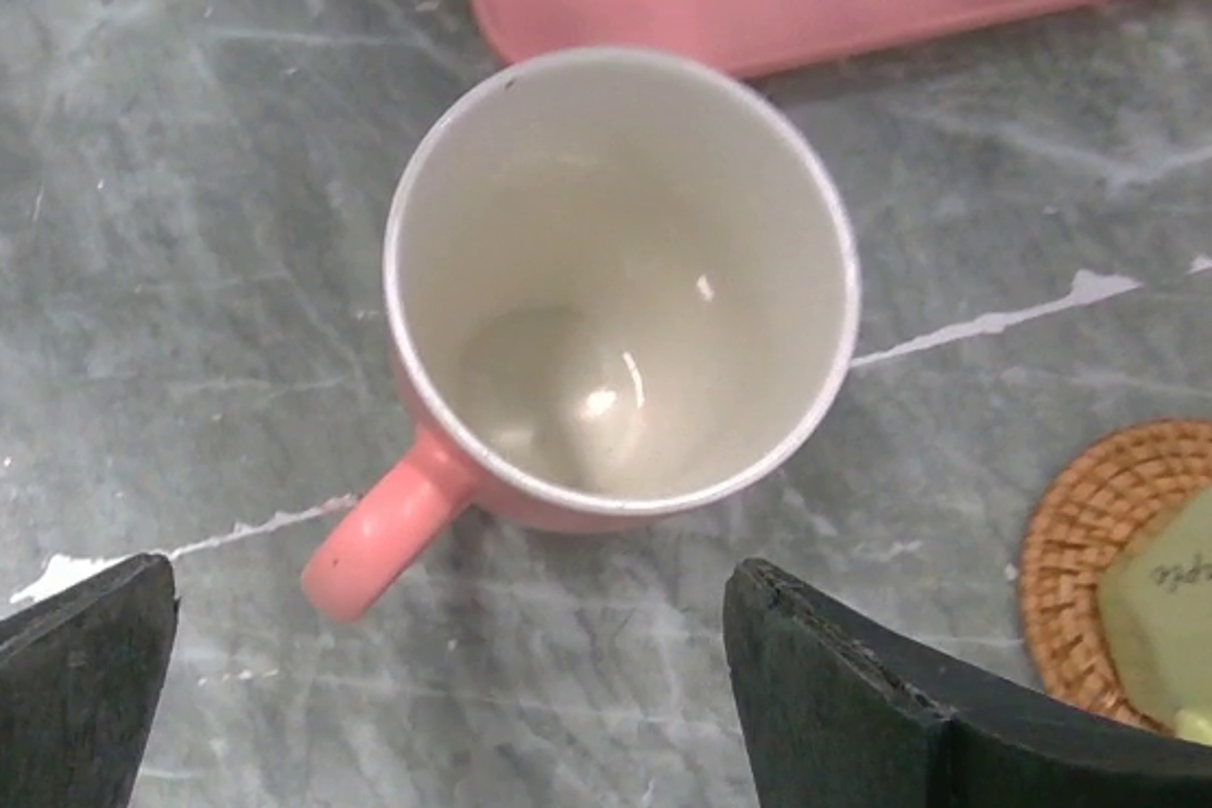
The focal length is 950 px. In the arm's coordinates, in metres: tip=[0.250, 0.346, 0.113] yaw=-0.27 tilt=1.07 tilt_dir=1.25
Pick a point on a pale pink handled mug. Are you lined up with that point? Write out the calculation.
Pale pink handled mug: at (625, 265)
Where the gripper would land, going straight down: (434, 612)
Error right in the image ≈ 0.044 m
Error up in the image ≈ 0.078 m
Image right, in the arm's axes = (cos(yaw), sin(yaw)) = (cos(-0.27), sin(-0.27)) = (0.964, -0.267)
Image up, in the arm's axes = (-sin(yaw), cos(yaw)) = (0.267, 0.964)
Move = error right × image right + error up × image up = 0.044 × (0.964, -0.267) + 0.078 × (0.267, 0.964) = (0.063, 0.063) m
Target = tip + move = (0.250, 0.346) + (0.063, 0.063) = (0.313, 0.409) m
Length of the move = √(0.063² + 0.063²) = 0.089 m
Lined up (within 0.02 m)? 0.089 ≥ 0.02, so no
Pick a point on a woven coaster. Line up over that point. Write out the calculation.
Woven coaster: at (1112, 498)
Where the gripper would land, going straight down: (434, 612)
Error right in the image ≈ 0.190 m
Error up in the image ≈ 0.031 m
Image right, in the arm's axes = (cos(yaw), sin(yaw)) = (cos(-0.27), sin(-0.27)) = (0.964, -0.267)
Image up, in the arm's axes = (-sin(yaw), cos(yaw)) = (0.267, 0.964)
Move = error right × image right + error up × image up = 0.190 × (0.964, -0.267) + 0.031 × (0.267, 0.964) = (0.191, -0.021) m
Target = tip + move = (0.250, 0.346) + (0.191, -0.021) = (0.441, 0.325) m
Length of the move = √(0.191² + (-0.021)²) = 0.192 m
Already lined up (within 0.02 m)? 0.192 ≥ 0.02, so no
